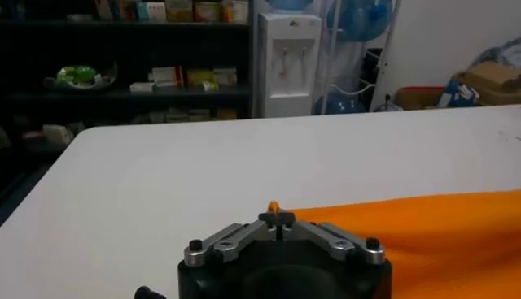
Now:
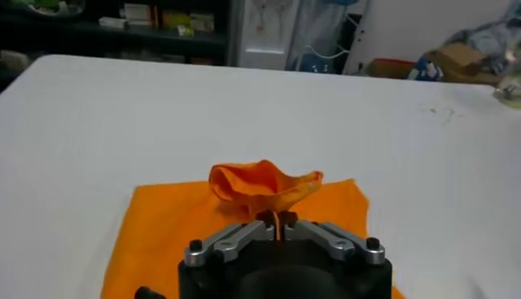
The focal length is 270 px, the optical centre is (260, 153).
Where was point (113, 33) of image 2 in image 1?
[143, 97]
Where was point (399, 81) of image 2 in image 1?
[460, 110]
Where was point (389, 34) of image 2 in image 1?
[412, 63]
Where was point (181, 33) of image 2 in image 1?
[207, 88]
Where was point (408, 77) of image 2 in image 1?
[440, 102]
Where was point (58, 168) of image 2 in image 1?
[102, 266]
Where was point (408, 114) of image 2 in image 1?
[491, 147]
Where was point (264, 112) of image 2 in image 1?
[326, 165]
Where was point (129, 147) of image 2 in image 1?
[181, 228]
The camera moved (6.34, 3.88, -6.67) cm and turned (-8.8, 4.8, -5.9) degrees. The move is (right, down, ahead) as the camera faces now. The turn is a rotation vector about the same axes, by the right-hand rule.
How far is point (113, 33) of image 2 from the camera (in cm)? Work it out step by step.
Same point in image 1: (143, 97)
Lens distortion: small
Corrected for the turn = (143, 97) rotated by (8.8, -4.8, 5.9) degrees = (118, 34)
Disparity in x = 118 - 113 = 5 px, too small to triangulate
Depth by eye ≈ 147.4 cm
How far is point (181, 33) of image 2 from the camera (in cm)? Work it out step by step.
Same point in image 1: (207, 88)
Lens distortion: small
Corrected for the turn = (207, 88) rotated by (8.8, -4.8, 5.9) degrees = (189, 33)
Disparity in x = 189 - 181 = 8 px, too small to triangulate
Depth by eye ≈ 153.1 cm
